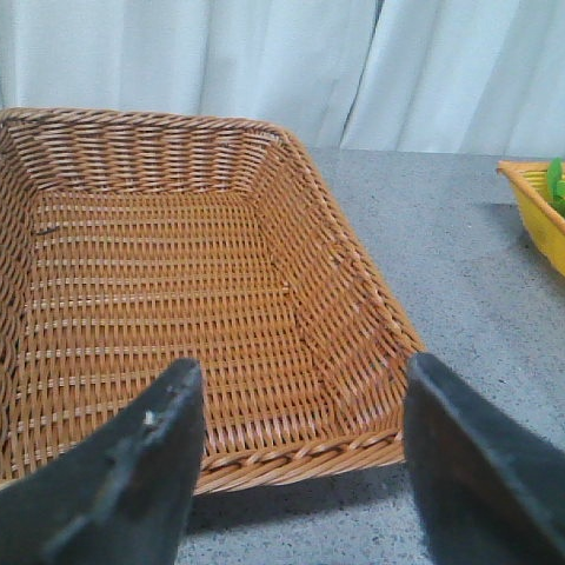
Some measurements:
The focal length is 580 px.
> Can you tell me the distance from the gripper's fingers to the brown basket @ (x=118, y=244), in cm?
approximately 33.0 cm
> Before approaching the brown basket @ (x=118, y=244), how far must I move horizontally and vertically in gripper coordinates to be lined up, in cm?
left 12.8 cm and down 6.4 cm
